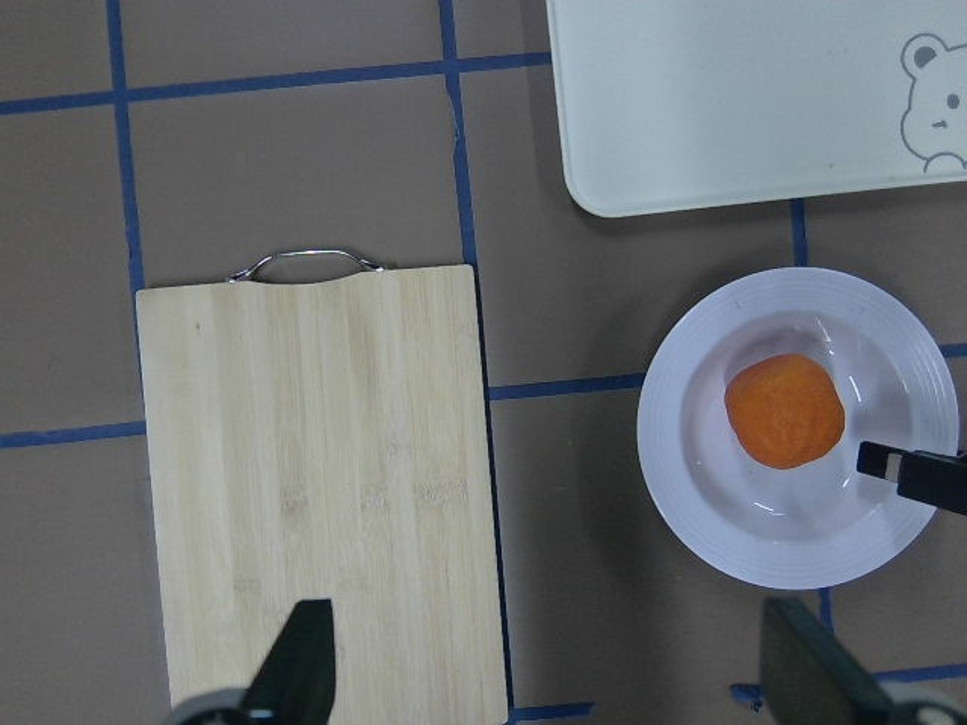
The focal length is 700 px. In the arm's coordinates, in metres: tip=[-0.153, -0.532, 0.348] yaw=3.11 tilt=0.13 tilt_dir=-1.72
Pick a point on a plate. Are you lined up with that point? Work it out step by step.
Plate: pixel (818, 524)
Where the gripper would land: (501, 453)
Gap right in the picture ≈ 0.225 m
Gap up in the picture ≈ -0.053 m
Picture right, in the arm's axes = (cos(yaw), sin(yaw)) = (cos(3.11), sin(3.11)) = (-1.000, 0.032)
Picture up, in the arm's axes = (-sin(yaw), cos(yaw)) = (-0.032, -1.000)
Move = gap right * picture right + gap up * picture up = 0.225 * (-1.000, 0.032) + (-0.053) * (-0.032, -1.000) = (-0.223, 0.060) m
New position = tip + move = (-0.153, -0.532) + (-0.223, 0.060) = (-0.376, -0.472) m
Distance to move = sqrt((-0.223)^2 + 0.060^2) = 0.231 m
Lined up (within 0.02 m)? 0.231 >= 0.02, so no
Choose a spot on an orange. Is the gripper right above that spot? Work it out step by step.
Orange: pixel (783, 407)
Where the gripper would land: (501, 453)
Gap right in the picture ≈ 0.180 m
Gap up in the picture ≈ 0.034 m
Picture right, in the arm's axes = (cos(yaw), sin(yaw)) = (cos(3.11), sin(3.11)) = (-1.000, 0.032)
Picture up, in the arm's axes = (-sin(yaw), cos(yaw)) = (-0.032, -1.000)
Move = gap right * picture right + gap up * picture up = 0.180 * (-1.000, 0.032) + 0.034 * (-0.032, -1.000) = (-0.181, -0.028) m
New position = tip + move = (-0.153, -0.532) + (-0.181, -0.028) = (-0.334, -0.560) m
Distance to move = sqrt((-0.181)^2 + (-0.028)^2) = 0.183 m
Lined up (within 0.02 m)? 0.183 >= 0.02, so no
